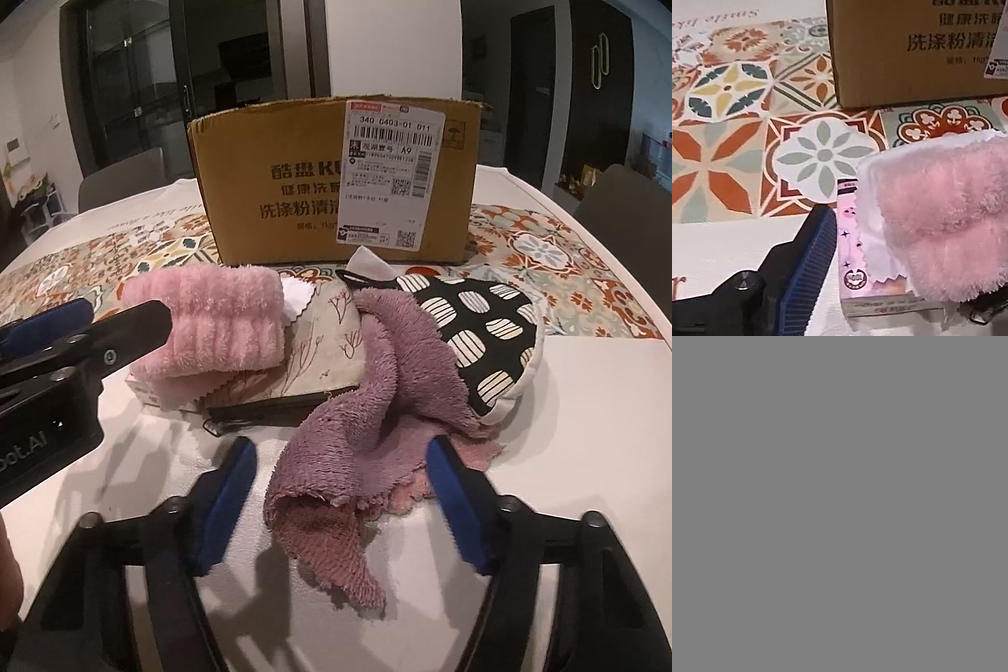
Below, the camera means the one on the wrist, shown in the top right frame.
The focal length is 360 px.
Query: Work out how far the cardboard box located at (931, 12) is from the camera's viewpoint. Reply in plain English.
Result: It's roughly 21.9 centimeters from the lens.
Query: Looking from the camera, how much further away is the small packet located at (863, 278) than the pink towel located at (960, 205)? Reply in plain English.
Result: The small packet located at (863, 278) is farther by 4.5 centimeters.
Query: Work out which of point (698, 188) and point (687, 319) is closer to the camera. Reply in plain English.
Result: Point (687, 319).
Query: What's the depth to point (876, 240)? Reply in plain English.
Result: I'd estimate 16.3 centimeters.
